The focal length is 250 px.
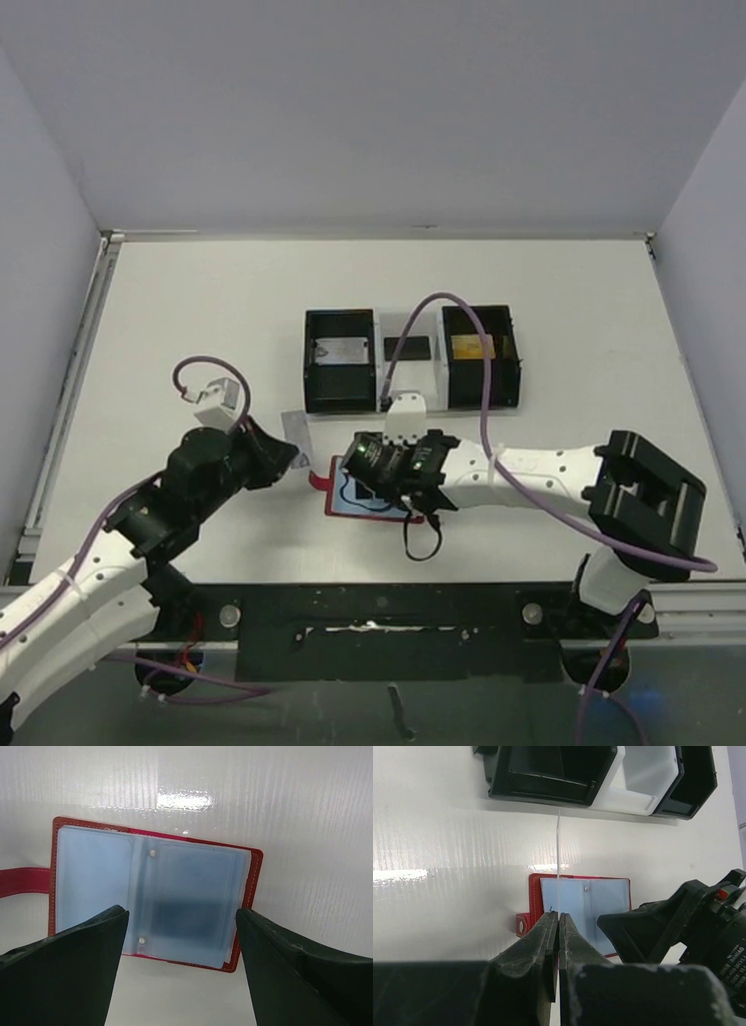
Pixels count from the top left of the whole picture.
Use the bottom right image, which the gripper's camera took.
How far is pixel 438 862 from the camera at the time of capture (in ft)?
0.717

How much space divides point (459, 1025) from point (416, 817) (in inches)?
8.82

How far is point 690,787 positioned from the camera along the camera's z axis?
419mm

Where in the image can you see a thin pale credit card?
(558,859)

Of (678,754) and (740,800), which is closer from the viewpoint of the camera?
(678,754)

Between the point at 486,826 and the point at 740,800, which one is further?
the point at 740,800

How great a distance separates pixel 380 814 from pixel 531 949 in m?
0.187

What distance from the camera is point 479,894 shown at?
0.236 m

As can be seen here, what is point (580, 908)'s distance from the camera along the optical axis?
29.8 centimetres

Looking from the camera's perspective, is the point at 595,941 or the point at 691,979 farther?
the point at 595,941

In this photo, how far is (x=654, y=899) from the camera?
1.292 feet

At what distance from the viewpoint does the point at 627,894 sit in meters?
0.351

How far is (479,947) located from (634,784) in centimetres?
31.0

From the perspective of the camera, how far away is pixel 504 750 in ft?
0.652

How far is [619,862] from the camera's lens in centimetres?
35.4

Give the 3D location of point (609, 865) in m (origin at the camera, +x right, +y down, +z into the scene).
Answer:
(0.069, -0.027, 0.342)

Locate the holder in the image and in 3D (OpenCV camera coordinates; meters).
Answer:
(584, 906), at (0.031, 0.024, 0.303)

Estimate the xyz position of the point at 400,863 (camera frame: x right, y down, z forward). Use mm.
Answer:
(-126, -18, 202)

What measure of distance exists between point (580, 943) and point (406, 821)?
190 millimetres
